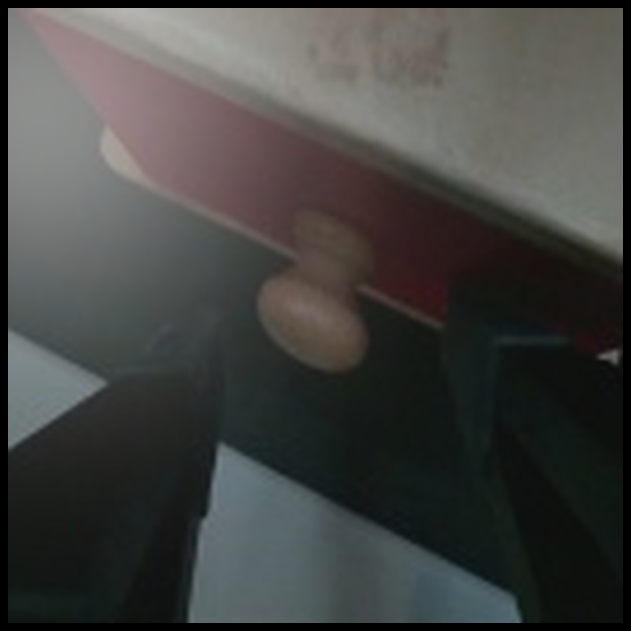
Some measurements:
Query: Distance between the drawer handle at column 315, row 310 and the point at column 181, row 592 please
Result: My estimate is 0.039 m.
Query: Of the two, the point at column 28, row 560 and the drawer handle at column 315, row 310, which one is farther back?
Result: My answer is the drawer handle at column 315, row 310.
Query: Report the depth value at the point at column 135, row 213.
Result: That's 0.175 m.
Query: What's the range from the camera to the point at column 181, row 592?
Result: The point at column 181, row 592 sits about 0.116 m away.
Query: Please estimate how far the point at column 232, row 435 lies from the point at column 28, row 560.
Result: Roughly 0.095 m in a straight line.
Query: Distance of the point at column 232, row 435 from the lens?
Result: 0.170 m, roughly.
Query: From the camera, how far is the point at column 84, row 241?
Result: The point at column 84, row 241 sits about 0.176 m away.
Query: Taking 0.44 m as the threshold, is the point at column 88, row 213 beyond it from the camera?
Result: nope
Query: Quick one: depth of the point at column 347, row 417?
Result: 0.169 m.
